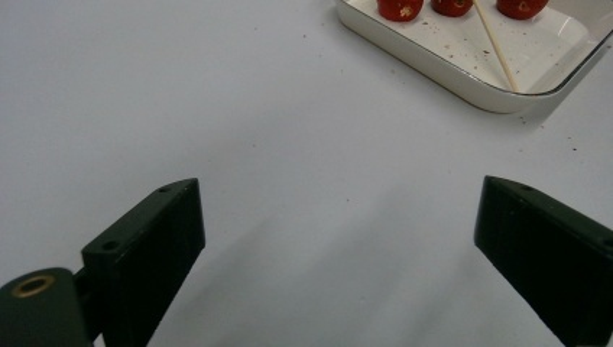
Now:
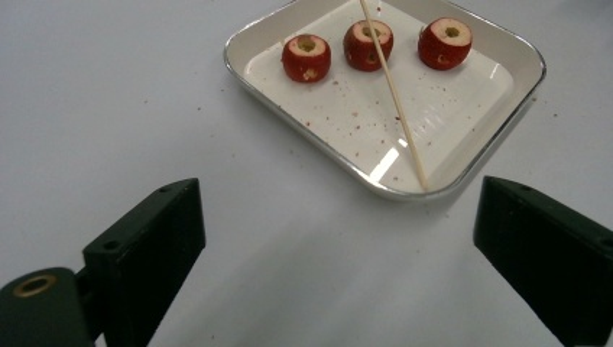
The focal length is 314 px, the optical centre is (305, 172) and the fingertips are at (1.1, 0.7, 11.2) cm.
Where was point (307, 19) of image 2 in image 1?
out of view
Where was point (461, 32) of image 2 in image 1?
out of view
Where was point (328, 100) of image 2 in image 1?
[421, 35]
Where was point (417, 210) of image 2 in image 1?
[514, 120]
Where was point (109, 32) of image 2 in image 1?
out of view
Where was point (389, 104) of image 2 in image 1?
[477, 40]
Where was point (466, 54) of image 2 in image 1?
[546, 2]
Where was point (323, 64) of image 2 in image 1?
[418, 2]
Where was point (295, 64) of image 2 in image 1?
[393, 1]
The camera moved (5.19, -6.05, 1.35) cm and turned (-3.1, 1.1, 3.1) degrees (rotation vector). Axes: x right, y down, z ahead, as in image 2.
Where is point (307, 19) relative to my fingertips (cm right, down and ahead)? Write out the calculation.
In image 1: out of view, so can't triangulate
Depth by eye ≈ 21.7 cm
Right of the camera = (x - centre x) × depth / focal length = (307 - 305) × 21.7 / 314 = 0.1 cm
Down from the camera = (y - centre y) × depth / focal length = (19 - 172) × 21.7 / 314 = -10.6 cm
Offset = (right, down, depth) - fingertips = (0.1, -10.6, 21.7) - (1.1, 0.7, 11.2) = (-1.0, -11.3, 10.5) cm
Between the fingers? no
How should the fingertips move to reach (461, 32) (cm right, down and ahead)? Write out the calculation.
In image 1: out of view, so can't triangulate
Depth by eye ≈ 19.0 cm
Right of the camera ≈ 9.6 cm
Down from the camera ≈ -8.6 cm
Offset = (right, down, depth) - fingertips = (9.6, -8.6, 19.0) - (1.1, 0.7, 11.2) = (8.5, -9.3, 7.8) cm
Between the fingers? no
